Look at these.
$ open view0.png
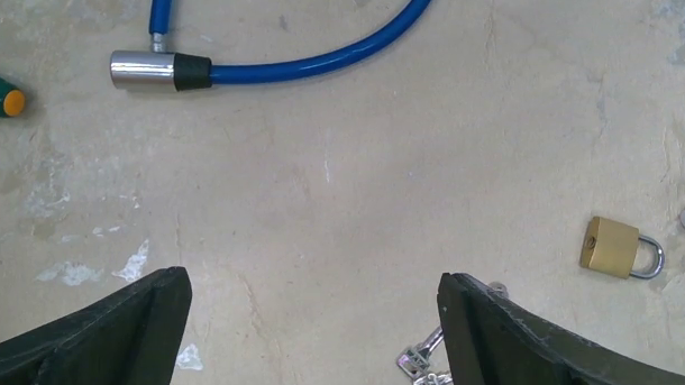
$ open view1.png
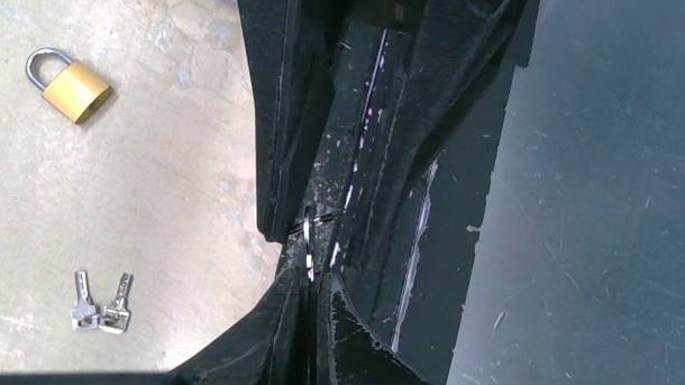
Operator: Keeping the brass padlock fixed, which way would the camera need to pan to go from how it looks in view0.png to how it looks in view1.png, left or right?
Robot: right
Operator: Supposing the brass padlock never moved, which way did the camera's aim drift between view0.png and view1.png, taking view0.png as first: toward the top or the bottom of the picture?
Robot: the bottom
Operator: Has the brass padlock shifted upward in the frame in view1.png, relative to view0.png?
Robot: yes
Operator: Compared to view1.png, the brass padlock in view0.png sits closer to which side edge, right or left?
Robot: right
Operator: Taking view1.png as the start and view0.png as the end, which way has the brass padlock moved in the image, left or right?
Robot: right
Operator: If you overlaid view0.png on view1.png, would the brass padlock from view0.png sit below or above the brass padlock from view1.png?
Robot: below
